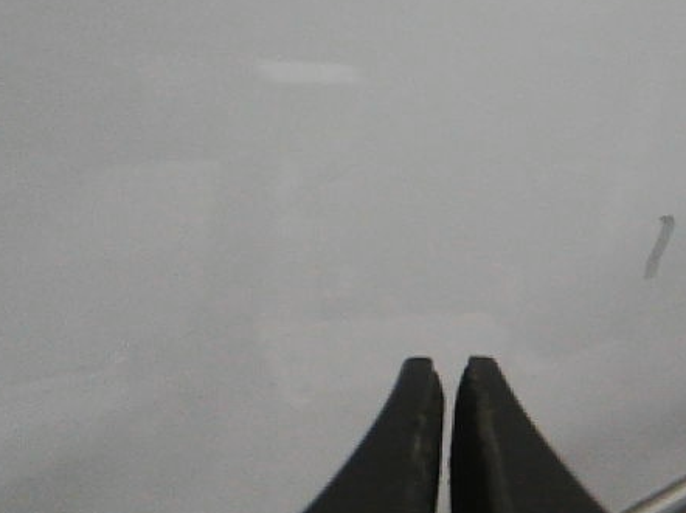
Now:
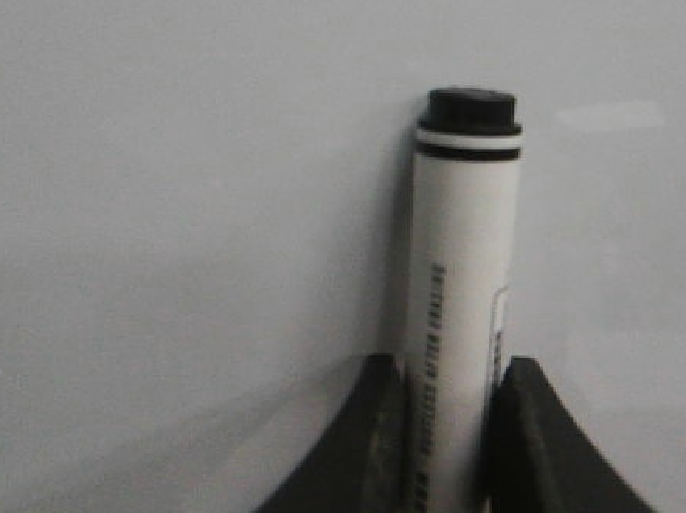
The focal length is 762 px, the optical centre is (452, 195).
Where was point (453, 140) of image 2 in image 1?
out of view
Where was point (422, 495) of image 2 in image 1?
moved
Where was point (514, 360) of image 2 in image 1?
on the gripper
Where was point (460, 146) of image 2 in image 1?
out of view
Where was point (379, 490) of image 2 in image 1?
on the gripper
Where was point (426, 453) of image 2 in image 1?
moved
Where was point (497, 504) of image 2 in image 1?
on the gripper
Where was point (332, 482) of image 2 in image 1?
on the gripper
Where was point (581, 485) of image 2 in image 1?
on the gripper
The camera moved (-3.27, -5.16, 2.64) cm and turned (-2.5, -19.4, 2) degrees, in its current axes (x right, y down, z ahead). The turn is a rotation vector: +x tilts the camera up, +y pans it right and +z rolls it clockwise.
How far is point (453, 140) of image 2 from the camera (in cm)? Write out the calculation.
Match in image 1: out of view, so can't triangulate
Estimated depth ≈ 9.3 cm
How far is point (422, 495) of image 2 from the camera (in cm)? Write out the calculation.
Match in image 1: it moved, so can't triangulate
Estimated depth ≈ 9.8 cm
